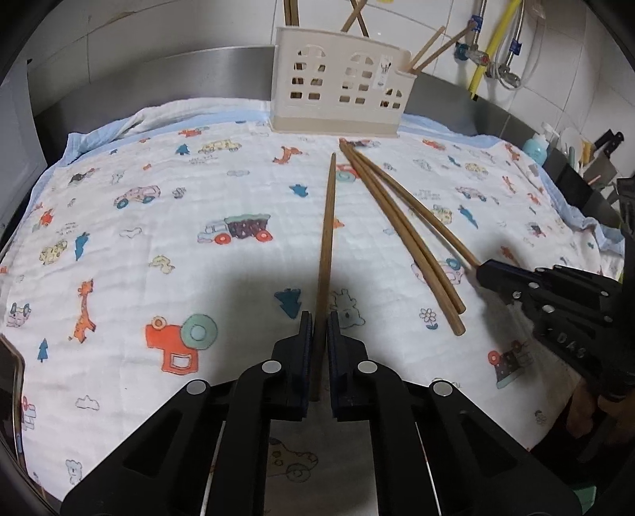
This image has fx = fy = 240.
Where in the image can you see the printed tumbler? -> Not in view.
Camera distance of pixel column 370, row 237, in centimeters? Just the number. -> 18.2
